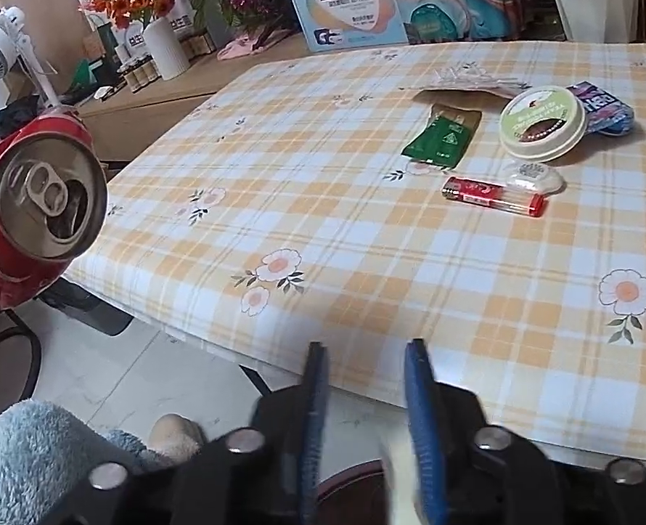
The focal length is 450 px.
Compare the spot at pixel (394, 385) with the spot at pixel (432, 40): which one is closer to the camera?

Looks like the spot at pixel (394, 385).

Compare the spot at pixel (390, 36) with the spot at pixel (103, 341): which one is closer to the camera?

Looks like the spot at pixel (390, 36).

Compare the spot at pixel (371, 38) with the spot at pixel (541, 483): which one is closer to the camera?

Looks like the spot at pixel (541, 483).

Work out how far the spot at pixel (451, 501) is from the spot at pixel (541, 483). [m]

approx 0.015 metres

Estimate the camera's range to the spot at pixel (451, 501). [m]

Estimated at 0.065 metres.

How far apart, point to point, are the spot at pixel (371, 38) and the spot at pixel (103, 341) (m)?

Roughly 1.080 metres in a straight line.

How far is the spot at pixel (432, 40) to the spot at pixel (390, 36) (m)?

0.139 metres

